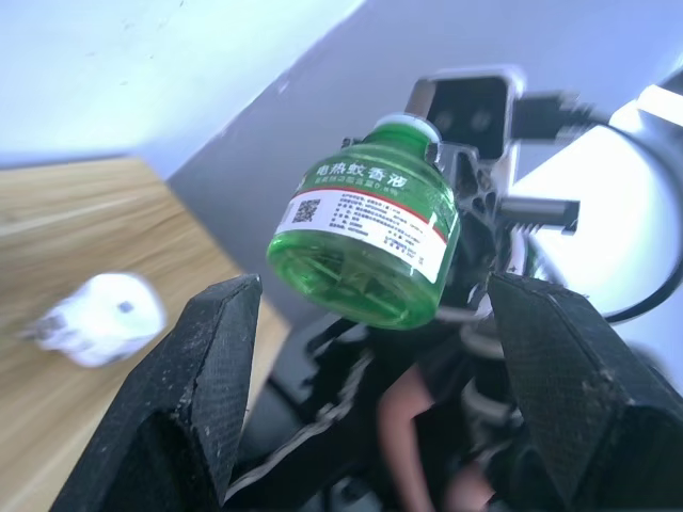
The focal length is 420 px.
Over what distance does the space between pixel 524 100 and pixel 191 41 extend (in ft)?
1.06

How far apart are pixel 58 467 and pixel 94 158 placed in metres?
0.33

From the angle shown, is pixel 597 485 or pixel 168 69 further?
pixel 168 69

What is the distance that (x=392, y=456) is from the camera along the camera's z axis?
33.33 inches

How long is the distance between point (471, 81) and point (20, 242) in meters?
0.32

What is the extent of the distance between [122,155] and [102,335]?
0.29 metres

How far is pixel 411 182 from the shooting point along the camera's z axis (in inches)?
4.31

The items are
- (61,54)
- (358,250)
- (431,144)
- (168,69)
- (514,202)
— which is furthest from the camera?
(168,69)

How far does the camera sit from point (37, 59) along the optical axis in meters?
0.27

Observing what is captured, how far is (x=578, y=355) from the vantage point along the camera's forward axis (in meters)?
0.07

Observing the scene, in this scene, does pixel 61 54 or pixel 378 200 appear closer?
pixel 378 200

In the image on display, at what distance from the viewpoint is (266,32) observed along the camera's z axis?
0.49m

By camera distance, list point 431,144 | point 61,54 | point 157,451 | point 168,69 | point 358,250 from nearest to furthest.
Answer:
point 157,451 < point 358,250 < point 431,144 < point 61,54 < point 168,69

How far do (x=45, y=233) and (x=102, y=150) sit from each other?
6.33 inches

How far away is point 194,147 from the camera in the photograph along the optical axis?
2.211ft

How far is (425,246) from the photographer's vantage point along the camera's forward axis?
10.6 centimetres

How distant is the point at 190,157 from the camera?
0.70m

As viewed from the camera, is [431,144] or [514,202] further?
[514,202]

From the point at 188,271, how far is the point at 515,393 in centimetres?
41.4

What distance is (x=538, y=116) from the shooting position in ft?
0.60

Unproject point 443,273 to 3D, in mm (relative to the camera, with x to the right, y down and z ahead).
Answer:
(27, 5, 111)

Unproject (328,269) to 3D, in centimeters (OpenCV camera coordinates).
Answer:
(-0.3, 0.4, 11.4)

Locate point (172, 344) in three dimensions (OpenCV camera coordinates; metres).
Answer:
(-0.027, 0.015, 0.070)
